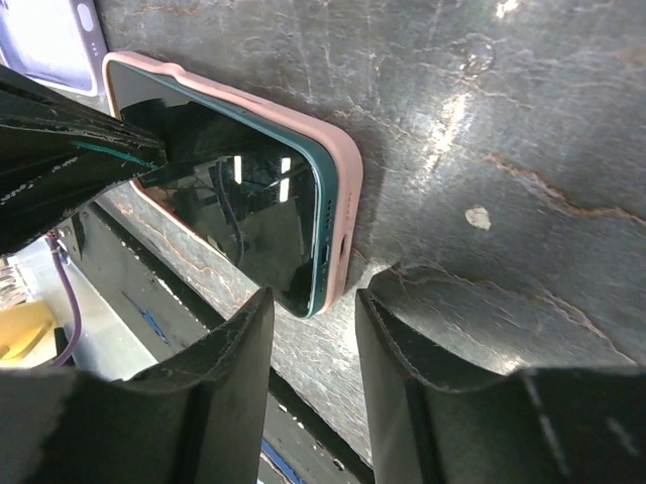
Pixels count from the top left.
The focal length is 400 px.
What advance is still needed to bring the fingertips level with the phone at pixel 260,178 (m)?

Roughly 0.027 meters.

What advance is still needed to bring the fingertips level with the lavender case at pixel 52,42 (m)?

Roughly 0.166 meters.

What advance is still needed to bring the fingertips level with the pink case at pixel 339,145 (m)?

Roughly 0.020 meters.

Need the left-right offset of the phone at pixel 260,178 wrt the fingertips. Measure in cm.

From here, 1.9 centimeters to the left.

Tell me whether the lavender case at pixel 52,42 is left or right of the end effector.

left

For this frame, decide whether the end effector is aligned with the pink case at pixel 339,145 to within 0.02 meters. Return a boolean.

False

